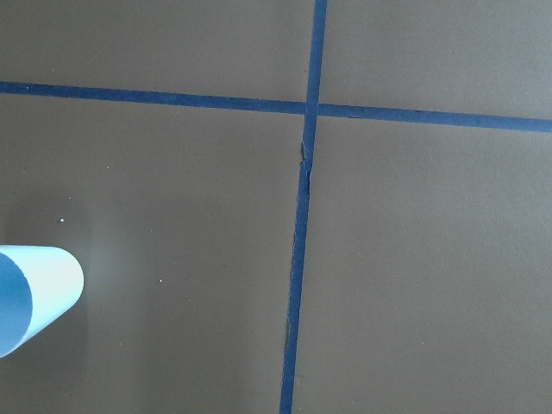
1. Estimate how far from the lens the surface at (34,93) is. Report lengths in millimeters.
341 mm
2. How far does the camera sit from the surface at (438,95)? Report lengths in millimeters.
327 mm
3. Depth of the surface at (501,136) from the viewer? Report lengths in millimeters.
326 mm
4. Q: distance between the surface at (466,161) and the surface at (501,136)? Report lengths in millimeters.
35 mm
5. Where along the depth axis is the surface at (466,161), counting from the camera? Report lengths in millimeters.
328 mm
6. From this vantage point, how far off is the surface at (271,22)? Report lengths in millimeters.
332 mm
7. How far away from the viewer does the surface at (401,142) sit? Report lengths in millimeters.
329 mm
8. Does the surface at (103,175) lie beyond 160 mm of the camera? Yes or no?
yes
